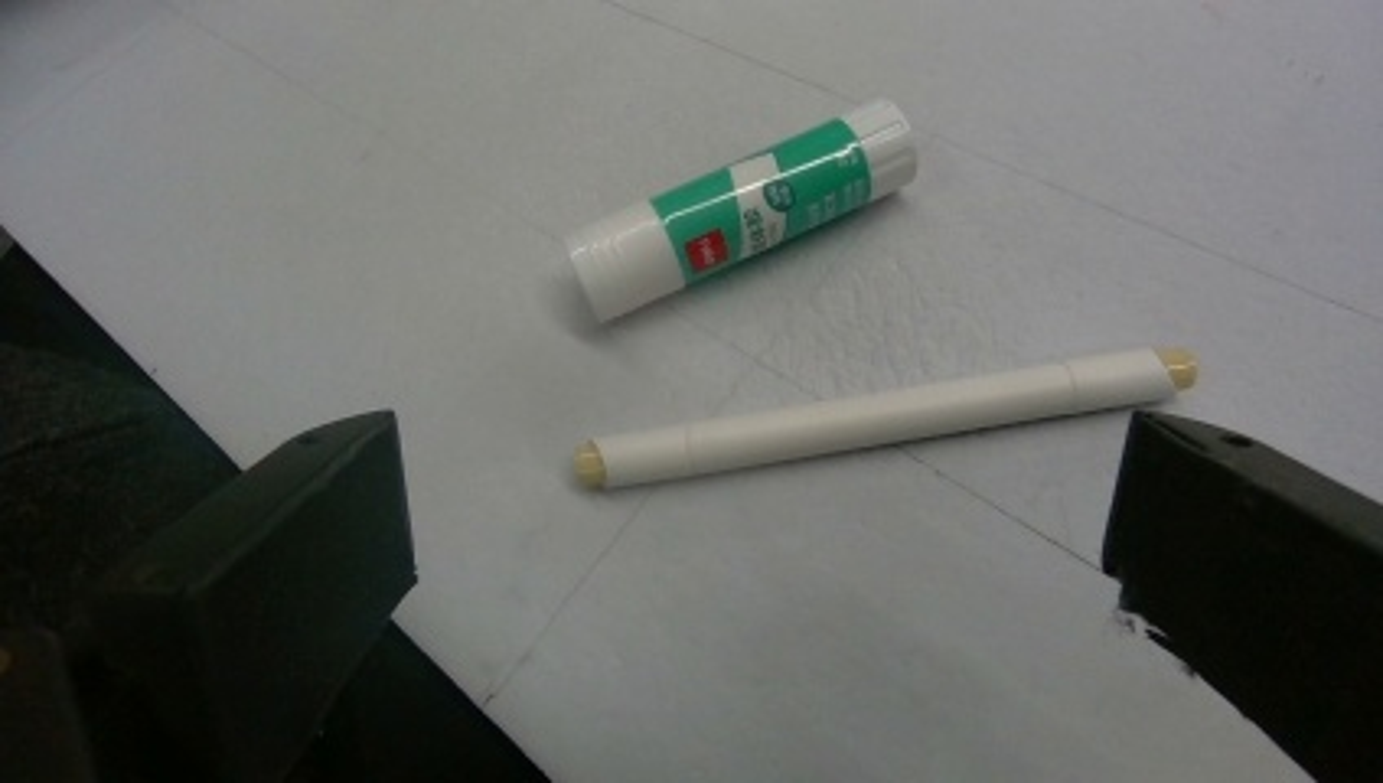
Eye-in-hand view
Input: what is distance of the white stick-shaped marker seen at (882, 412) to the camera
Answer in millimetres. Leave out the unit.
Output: 171
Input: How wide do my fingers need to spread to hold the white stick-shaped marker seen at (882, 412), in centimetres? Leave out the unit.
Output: 1.3
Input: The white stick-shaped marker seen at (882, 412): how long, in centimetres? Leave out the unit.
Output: 14.8
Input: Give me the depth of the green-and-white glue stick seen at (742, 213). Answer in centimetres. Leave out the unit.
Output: 18.6
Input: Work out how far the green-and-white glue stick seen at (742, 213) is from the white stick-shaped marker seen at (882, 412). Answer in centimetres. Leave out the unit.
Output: 6.3
